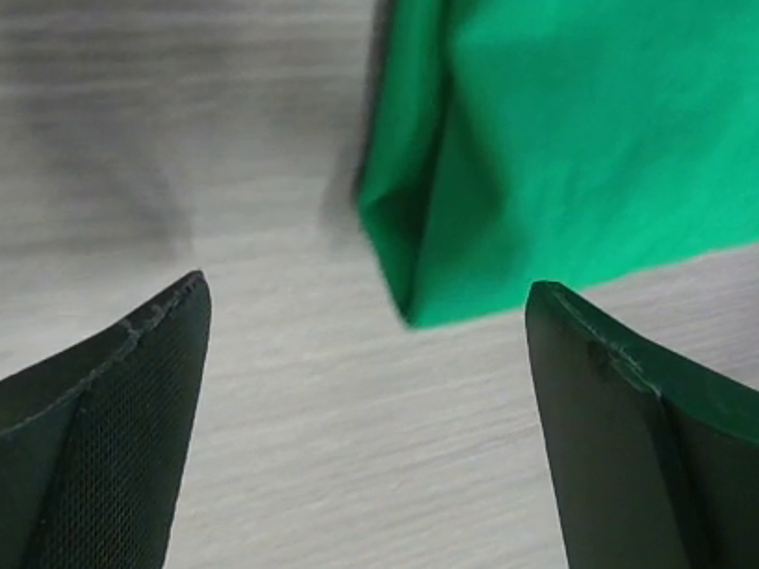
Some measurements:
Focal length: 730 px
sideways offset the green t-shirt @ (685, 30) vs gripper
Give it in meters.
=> 0.072 m to the right
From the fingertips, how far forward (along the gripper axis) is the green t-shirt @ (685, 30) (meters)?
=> 0.054 m
